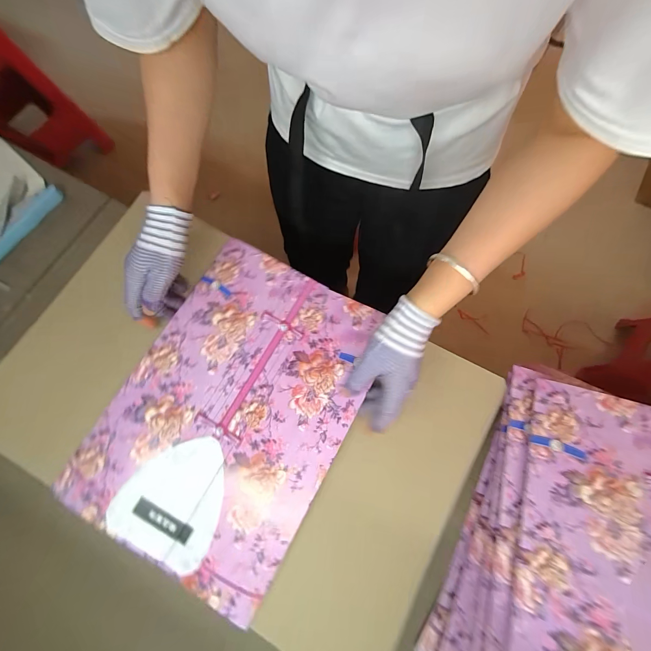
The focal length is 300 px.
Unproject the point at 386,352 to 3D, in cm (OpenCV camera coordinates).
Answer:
(6.3, 2.8, 31.1)

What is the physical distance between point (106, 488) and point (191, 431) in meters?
0.113

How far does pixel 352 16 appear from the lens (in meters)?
0.186

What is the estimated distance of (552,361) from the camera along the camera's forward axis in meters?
1.226

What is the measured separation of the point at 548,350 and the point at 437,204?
43.62 inches

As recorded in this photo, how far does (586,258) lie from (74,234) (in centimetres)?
203.8

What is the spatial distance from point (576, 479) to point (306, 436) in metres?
0.302

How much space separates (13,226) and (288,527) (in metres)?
0.629

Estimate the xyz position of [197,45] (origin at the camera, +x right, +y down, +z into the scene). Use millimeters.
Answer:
(-137, -300, 323)

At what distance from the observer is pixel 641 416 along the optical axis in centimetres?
34.5

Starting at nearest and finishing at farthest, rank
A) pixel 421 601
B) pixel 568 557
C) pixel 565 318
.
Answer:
pixel 568 557 → pixel 421 601 → pixel 565 318

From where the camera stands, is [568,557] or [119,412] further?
[119,412]

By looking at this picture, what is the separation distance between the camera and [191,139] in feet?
1.138

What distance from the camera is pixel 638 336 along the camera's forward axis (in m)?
1.137

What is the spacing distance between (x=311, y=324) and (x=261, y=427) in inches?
5.81

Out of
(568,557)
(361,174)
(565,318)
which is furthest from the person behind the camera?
(565,318)

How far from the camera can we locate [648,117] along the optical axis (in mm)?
180

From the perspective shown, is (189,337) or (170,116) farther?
(189,337)

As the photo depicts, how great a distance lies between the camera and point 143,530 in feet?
1.150

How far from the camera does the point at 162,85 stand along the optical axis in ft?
1.049

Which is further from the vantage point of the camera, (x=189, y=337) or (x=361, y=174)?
(x=361, y=174)

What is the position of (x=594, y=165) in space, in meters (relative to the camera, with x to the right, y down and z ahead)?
(0.231, -0.138, 0.259)

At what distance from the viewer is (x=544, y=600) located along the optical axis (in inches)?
11.59
